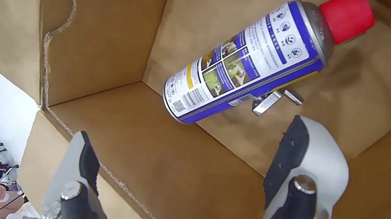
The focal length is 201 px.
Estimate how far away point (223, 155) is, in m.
0.272
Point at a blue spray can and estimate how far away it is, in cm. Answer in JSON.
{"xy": [249, 56], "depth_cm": 16.7}
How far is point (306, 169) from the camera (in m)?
0.078
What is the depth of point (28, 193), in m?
0.233
